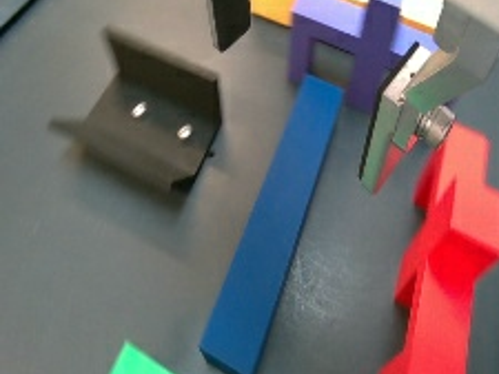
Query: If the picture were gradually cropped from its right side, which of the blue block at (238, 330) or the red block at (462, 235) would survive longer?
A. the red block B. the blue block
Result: B
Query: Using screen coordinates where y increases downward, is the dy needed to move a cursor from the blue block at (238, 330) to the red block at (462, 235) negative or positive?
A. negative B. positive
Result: A
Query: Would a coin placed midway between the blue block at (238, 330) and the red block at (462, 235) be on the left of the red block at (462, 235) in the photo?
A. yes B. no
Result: A
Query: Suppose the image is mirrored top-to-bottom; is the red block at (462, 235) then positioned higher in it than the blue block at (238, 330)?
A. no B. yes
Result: A
